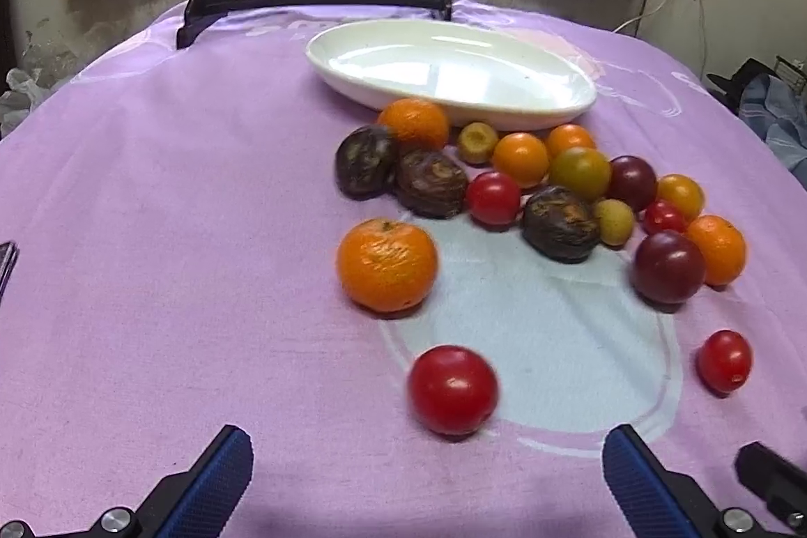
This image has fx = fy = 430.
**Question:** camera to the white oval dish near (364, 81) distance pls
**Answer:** 25.0cm.

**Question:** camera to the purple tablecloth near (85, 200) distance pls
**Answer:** 20.7cm.

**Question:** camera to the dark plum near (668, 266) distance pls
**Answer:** 18.9cm.

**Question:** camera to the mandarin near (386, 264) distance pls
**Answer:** 16.6cm.

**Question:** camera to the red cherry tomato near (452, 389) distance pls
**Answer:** 13.8cm.

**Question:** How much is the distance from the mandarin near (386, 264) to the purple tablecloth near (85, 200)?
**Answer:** 21.7cm.

